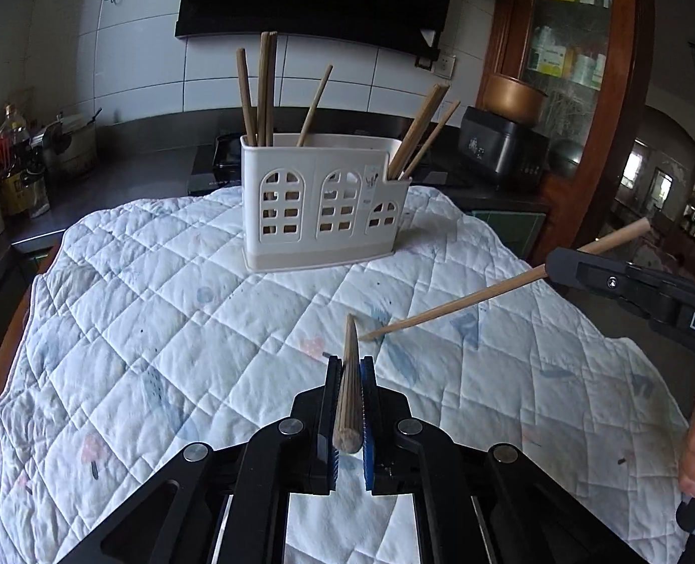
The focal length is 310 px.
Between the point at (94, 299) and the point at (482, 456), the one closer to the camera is the point at (482, 456).
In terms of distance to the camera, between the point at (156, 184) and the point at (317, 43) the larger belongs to the point at (317, 43).
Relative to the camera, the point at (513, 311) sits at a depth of 35.3 centimetres.
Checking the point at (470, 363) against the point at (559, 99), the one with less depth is the point at (470, 363).
